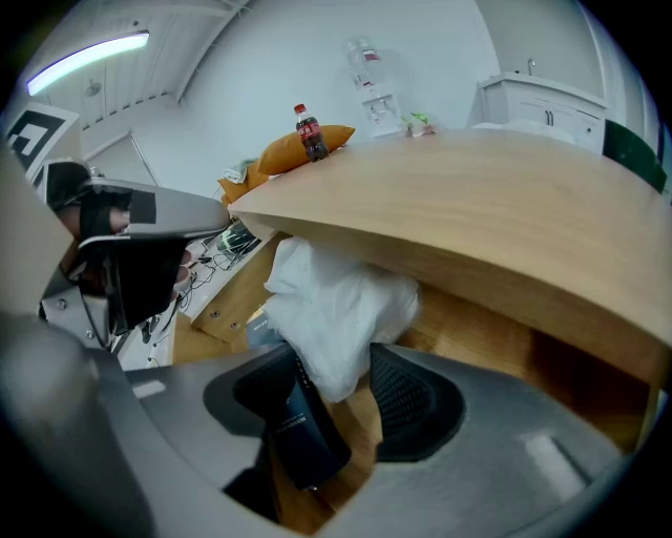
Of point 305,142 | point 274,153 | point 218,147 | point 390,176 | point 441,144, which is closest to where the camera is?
point 390,176

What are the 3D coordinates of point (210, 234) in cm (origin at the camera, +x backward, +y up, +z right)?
(-10.3, 2.3, -9.3)

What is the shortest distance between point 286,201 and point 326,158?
324mm

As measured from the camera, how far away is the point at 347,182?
4.17 inches

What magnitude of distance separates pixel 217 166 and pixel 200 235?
3.341 metres

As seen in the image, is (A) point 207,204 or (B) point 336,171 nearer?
(A) point 207,204

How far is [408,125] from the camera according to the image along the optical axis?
0.791 ft

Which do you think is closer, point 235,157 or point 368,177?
point 368,177

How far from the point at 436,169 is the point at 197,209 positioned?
14.6 cm

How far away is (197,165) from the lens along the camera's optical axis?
6.348 ft

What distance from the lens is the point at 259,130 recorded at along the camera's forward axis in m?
1.572

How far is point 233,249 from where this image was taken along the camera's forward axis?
1193 millimetres

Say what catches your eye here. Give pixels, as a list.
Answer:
- dark cylinder [310,442]
- white crumpled bag [336,299]

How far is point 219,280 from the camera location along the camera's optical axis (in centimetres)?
113.2

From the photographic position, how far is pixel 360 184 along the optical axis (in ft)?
0.299

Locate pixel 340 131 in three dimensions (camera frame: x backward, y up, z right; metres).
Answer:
(-0.442, 0.447, 0.029)

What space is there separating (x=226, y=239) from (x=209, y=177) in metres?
2.007

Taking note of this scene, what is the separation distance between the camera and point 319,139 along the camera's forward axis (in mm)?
344
